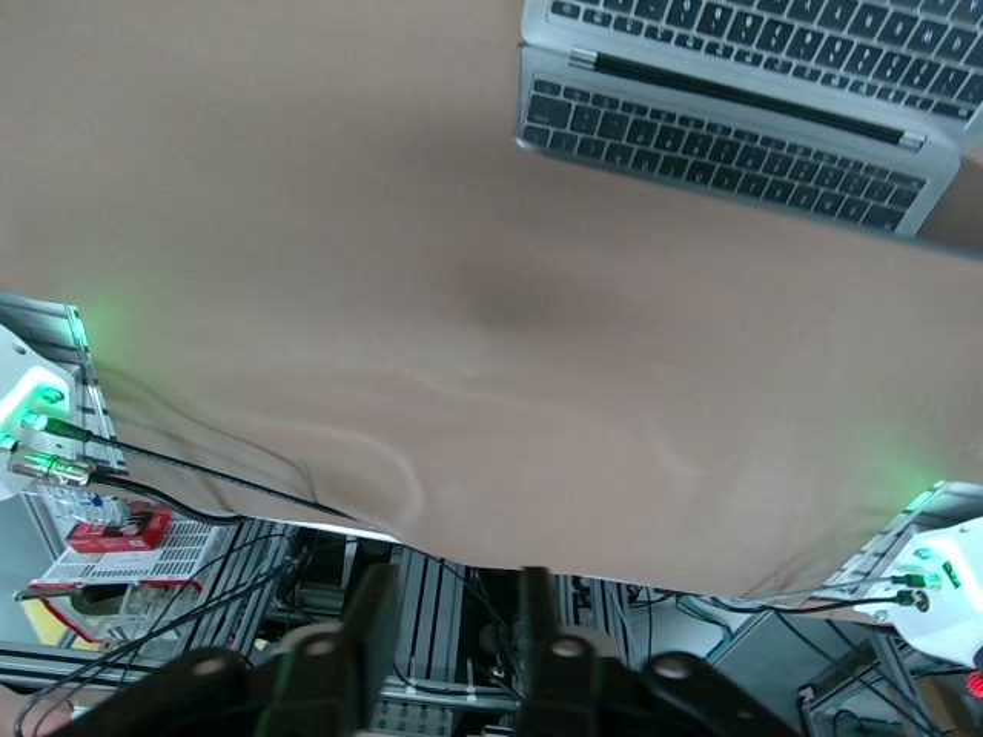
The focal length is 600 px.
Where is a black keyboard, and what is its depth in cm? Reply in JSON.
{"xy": [608, 131], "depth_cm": 38.5}
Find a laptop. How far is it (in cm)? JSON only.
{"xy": [817, 108], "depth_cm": 37.0}
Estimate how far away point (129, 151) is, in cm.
40.6
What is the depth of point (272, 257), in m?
0.455
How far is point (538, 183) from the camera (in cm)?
41.1
